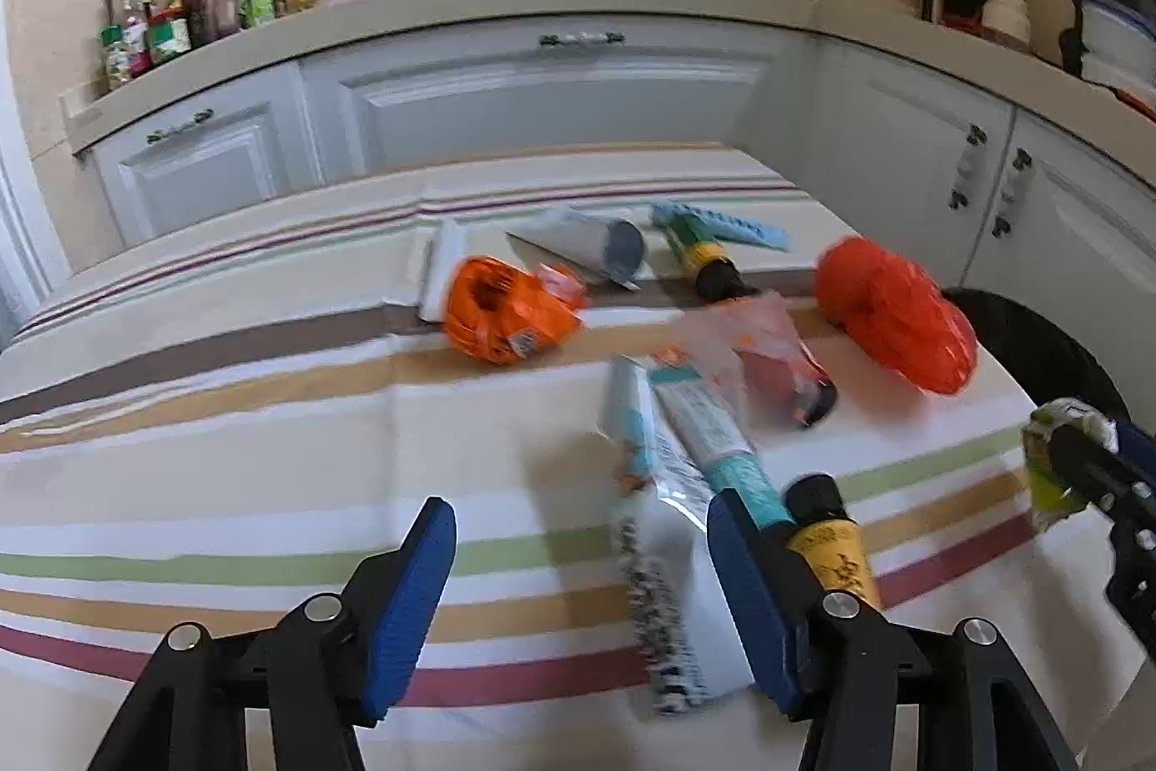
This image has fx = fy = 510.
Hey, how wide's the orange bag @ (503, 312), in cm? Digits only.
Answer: 5.3
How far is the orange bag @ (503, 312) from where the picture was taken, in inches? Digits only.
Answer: 7.6
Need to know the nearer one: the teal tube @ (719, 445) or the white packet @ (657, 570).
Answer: white packet
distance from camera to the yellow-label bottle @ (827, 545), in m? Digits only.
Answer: 0.122
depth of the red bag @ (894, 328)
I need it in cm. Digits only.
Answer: 18.5
